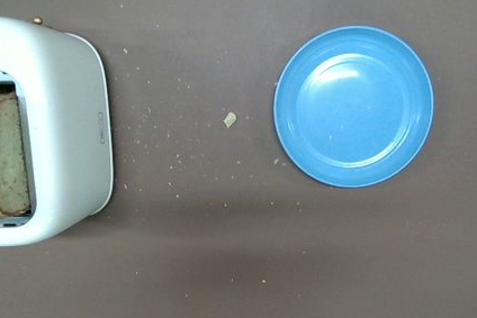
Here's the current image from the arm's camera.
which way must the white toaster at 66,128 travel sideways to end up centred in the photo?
Right
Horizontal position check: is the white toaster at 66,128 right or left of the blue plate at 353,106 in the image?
Left
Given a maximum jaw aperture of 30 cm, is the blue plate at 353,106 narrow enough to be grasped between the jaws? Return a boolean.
True
